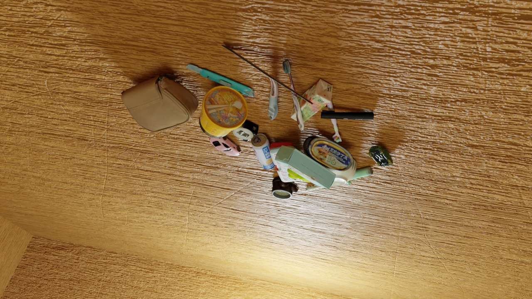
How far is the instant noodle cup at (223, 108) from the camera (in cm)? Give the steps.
Edge pixels: (222, 85), (222, 137)
True size: about 13.6 cm
Size in pixels = 137 - 85 = 52 px
Focal length: about 380 px
Distance = focal length * true size / size in pixels = 380 * 13.6 / 52 = 99.4 cm
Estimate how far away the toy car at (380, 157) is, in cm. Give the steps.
Edge pixels: (372, 146), (389, 165)
True size: about 7.4 cm
Size in pixels = sqrt((389 - 372)^2 + (165 - 146)^2) = 25 px
Distance = focal length * true size / size in pixels = 380 * 7.4 / 25 = 112.5 cm
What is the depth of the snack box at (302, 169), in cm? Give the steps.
Edge pixels: (276, 154), (329, 188)
True size: about 18.3 cm
Size in pixels = sqrt((329 - 276)^2 + (188 - 154)^2) = 63 px
Distance = focal length * true size / size in pixels = 380 * 18.3 / 63 = 110.4 cm
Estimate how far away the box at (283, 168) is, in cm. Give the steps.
Edge pixels: (280, 142), (287, 182)
True size: about 12.8 cm
Size in pixels = sqrt((287 - 280)^2 + (182 - 142)^2) = 41 px
Distance = focal length * true size / size in pixels = 380 * 12.8 / 41 = 118.6 cm
